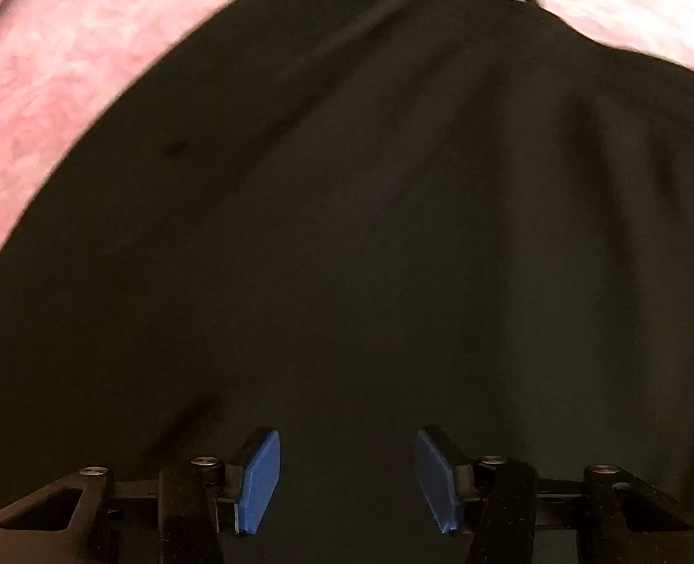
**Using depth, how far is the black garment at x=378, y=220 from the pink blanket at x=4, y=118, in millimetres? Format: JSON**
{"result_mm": 399}

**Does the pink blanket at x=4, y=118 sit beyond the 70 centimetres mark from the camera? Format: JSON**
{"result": false}

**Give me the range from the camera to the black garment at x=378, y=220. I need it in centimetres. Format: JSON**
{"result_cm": 22.0}

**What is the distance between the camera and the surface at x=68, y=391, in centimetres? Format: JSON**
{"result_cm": 23.9}

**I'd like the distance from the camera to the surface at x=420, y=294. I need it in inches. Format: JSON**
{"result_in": 8.0}

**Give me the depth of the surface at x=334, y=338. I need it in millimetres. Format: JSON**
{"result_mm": 206}

